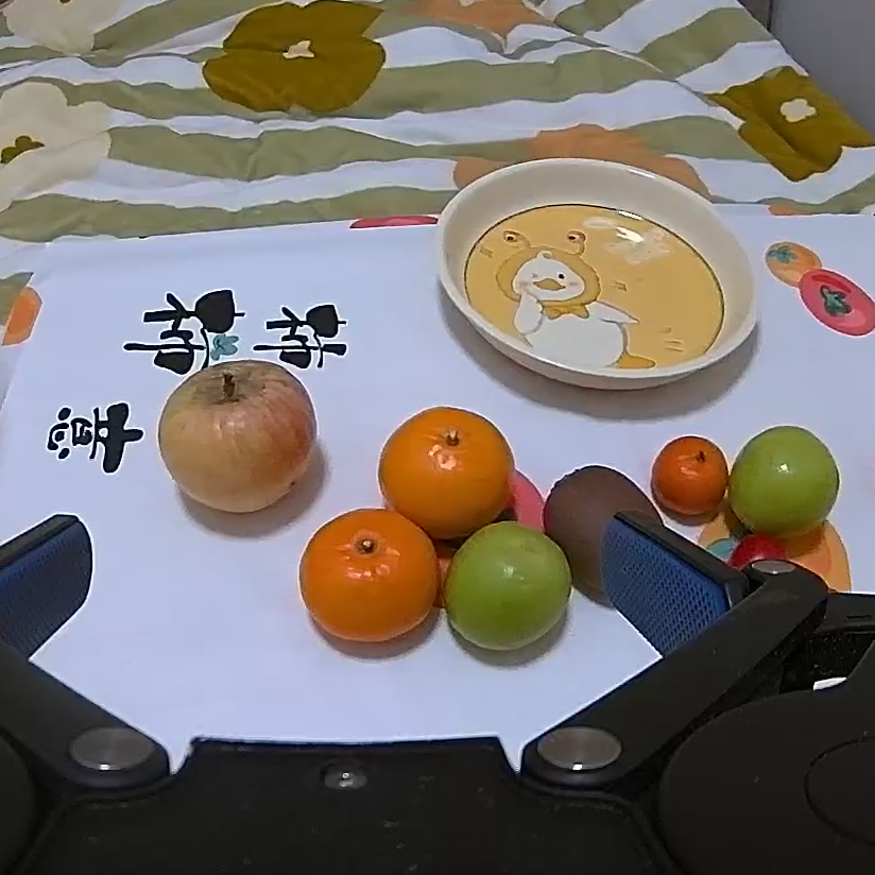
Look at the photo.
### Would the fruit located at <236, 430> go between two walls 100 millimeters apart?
yes

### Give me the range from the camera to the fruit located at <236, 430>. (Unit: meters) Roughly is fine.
0.34 meters

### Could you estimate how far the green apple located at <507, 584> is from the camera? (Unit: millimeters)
301 millimeters

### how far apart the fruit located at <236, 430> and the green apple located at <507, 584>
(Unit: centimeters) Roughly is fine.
13 centimeters

